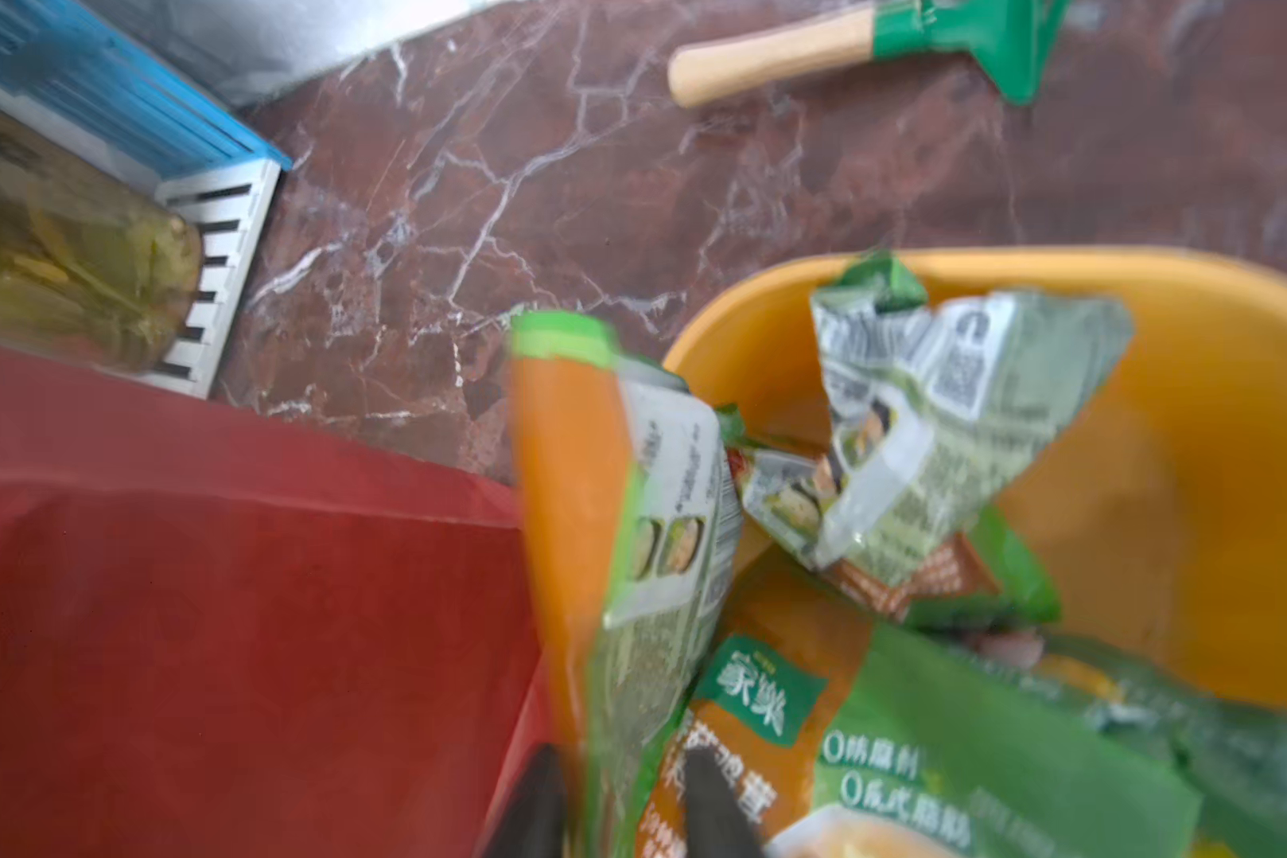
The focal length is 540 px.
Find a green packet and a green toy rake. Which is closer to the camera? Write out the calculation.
Green packet: at (942, 805), depth ~ 11.8 cm
Green toy rake: at (1001, 23), depth ~ 20.5 cm
Compare the depths: 11.8 < 20.5
Closer to the camera: green packet
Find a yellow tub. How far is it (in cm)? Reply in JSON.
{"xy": [1207, 513], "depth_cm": 14.5}
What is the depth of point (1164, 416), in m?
0.154
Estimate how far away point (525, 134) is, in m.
0.333
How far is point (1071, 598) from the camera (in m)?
0.163
